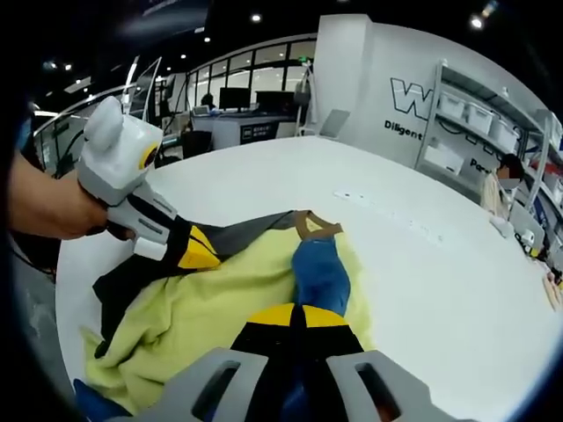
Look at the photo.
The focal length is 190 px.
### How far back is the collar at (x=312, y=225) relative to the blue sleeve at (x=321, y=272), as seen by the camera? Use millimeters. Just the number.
103

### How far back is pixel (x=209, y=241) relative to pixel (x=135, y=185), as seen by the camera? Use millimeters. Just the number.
73

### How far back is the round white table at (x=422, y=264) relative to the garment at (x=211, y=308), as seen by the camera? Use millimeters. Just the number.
80

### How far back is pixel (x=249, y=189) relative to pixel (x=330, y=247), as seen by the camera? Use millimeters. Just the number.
147

